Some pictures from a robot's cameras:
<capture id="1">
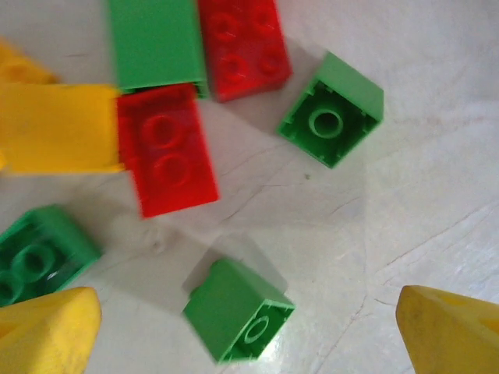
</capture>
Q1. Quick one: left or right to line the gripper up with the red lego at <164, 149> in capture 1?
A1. Left

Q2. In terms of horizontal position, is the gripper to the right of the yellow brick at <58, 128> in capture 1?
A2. Yes

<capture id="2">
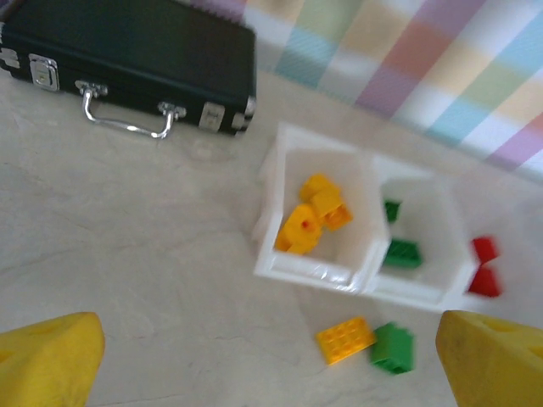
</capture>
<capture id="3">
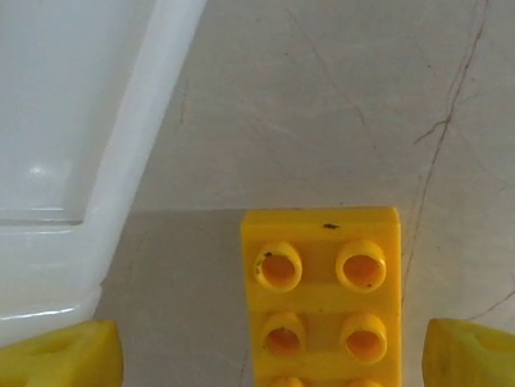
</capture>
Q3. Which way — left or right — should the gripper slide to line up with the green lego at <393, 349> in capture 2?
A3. Right

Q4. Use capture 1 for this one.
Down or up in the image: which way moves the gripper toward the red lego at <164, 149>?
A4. Up

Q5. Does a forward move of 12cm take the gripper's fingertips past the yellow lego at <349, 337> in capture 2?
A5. No

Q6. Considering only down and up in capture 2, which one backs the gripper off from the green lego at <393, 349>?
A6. Up

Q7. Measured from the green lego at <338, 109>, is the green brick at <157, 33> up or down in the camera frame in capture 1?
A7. Up

